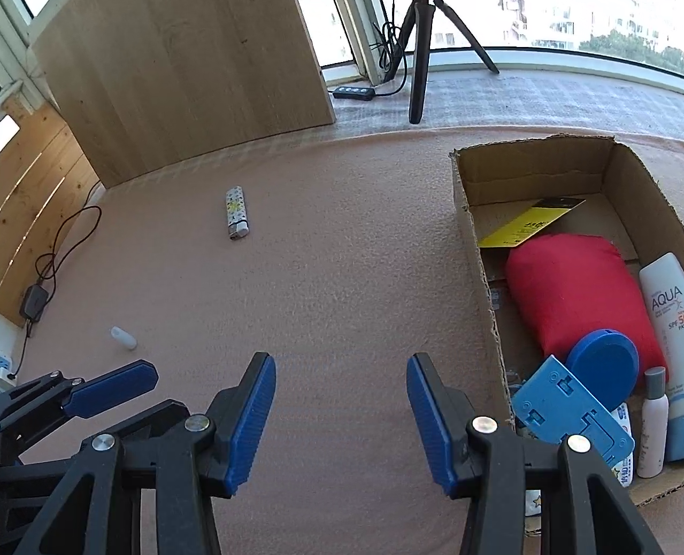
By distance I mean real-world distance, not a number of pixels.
straight-line distance point [483, 482] to point [353, 431]: 17 centimetres
straight-line distance point [205, 186] to point [409, 415]: 40 centimetres
straight-line distance point [238, 532] to point [304, 410]: 11 centimetres
range to point [409, 415]: 20 centimetres
farther target (point [604, 142], point [205, 186]): Point [205, 186]
far object point [483, 482] vs point [304, 410]: Point [304, 410]
range to point [238, 532]: 18 centimetres
viewer distance to point [353, 431]: 21 centimetres
